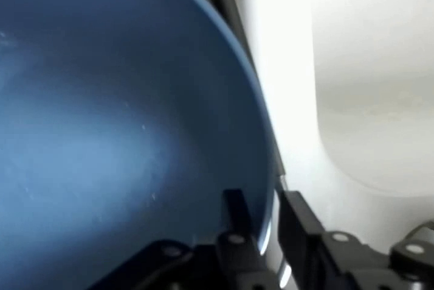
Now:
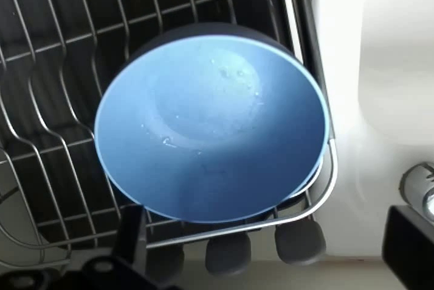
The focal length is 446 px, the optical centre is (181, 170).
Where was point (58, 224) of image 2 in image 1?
out of view
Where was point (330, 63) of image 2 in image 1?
[272, 76]
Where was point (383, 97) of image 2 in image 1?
[350, 146]
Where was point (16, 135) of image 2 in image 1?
out of view
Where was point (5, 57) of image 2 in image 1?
out of view
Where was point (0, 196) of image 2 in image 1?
out of view
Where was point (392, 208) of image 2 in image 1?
on the gripper
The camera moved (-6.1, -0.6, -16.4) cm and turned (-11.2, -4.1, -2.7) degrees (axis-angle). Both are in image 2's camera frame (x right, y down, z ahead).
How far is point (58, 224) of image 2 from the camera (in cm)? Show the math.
Match in image 1: out of view, so can't triangulate
Estimated depth ≈ 47.1 cm
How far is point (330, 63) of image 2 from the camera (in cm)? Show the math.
Match in image 1: (272, 76)
Lens distortion: small
With the camera's turn undone = (272, 76) rotated by (11.2, 4.1, 2.7) degrees = (320, -17)
Parallax in y = -17 - 63 = -80 px
Pixels from centre = -17 - 170 = -187 px
Depth = (focal length * move down - pixels from centre * move ahead) / parallax = (446 * (-0.6) - (-187) * (-16.4)) / (-80) = (-267.6 - 3066.8) / (-80) = -3334.4 / (-80) = 41.7 cm
